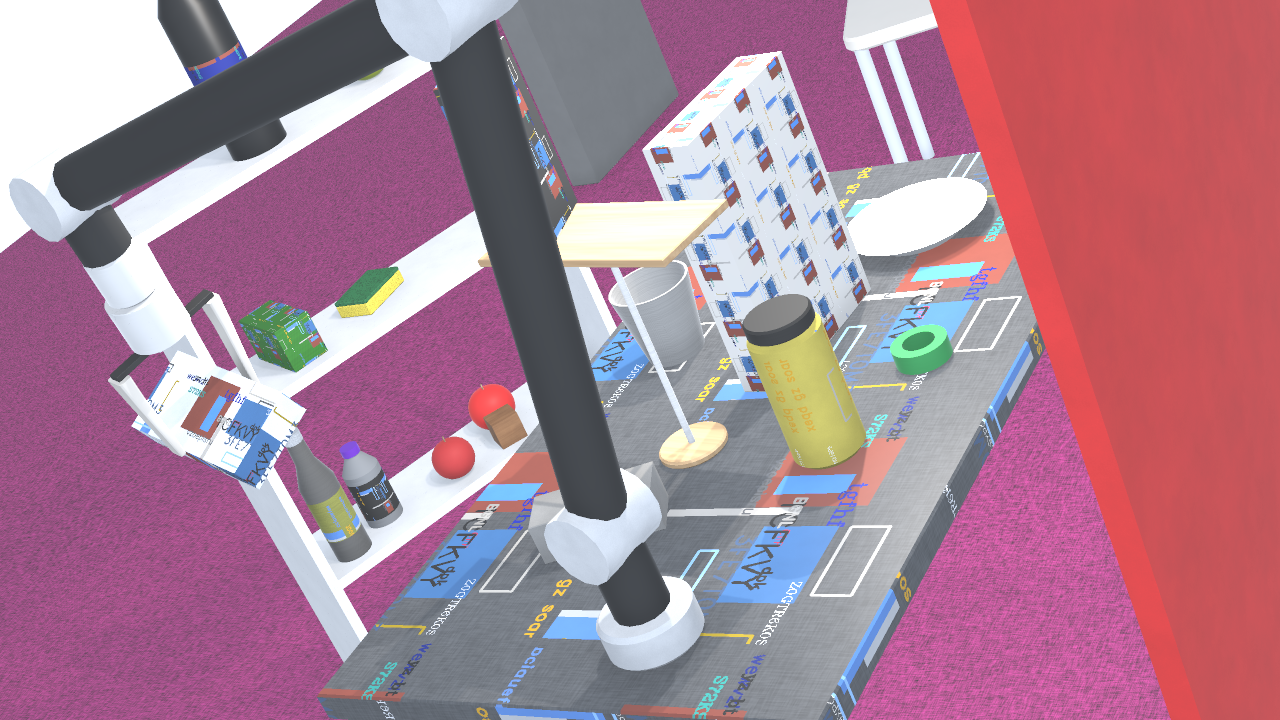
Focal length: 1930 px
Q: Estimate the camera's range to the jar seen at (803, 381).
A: 5.4 feet
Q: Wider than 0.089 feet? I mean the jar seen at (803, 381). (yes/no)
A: yes
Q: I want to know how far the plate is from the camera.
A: 6.7 feet
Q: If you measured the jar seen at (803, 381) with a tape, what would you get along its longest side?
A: 0.5 feet
